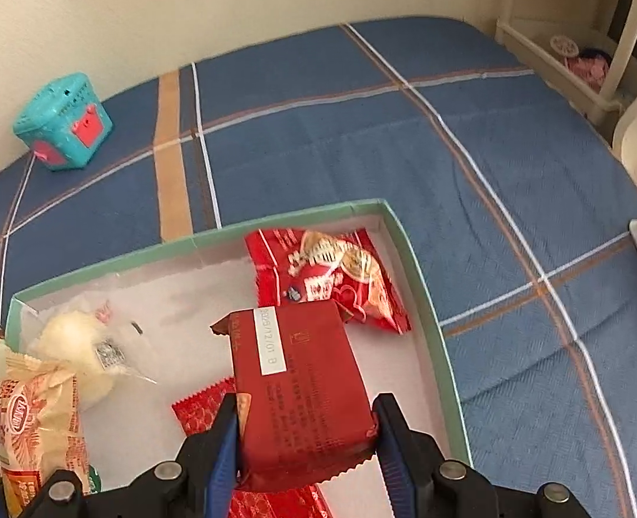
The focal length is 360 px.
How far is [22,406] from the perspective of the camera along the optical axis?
0.371ft

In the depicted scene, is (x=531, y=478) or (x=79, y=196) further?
(x=79, y=196)

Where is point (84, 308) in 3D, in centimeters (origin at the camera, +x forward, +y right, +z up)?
(23.0, -17.7, -3.2)

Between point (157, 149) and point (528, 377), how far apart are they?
35.0 centimetres

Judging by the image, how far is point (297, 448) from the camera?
0.089 meters

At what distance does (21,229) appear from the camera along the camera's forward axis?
0.942ft

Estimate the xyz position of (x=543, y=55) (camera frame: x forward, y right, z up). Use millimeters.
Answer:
(363, 303, 290)

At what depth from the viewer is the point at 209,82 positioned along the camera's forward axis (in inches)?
14.23

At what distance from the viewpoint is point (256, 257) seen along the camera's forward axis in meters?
0.198

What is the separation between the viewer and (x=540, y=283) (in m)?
0.214

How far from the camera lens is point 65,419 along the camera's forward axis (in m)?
0.125

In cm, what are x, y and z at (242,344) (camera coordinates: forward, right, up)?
(11.8, -2.6, -2.9)

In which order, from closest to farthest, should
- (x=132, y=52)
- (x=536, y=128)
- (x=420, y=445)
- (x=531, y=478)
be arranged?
(x=420, y=445), (x=531, y=478), (x=536, y=128), (x=132, y=52)

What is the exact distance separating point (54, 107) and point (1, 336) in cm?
21.9

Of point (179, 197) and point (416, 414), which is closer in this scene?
point (416, 414)

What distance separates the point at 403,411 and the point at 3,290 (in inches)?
14.46

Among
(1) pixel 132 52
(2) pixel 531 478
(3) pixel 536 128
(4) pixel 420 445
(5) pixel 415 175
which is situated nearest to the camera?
(4) pixel 420 445

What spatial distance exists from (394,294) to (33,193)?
397mm

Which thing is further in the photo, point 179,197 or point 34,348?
point 179,197

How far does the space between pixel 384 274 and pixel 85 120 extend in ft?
1.100

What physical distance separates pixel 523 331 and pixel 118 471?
0.273 m

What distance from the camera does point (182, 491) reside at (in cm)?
6.3

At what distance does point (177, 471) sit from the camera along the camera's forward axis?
6.6cm
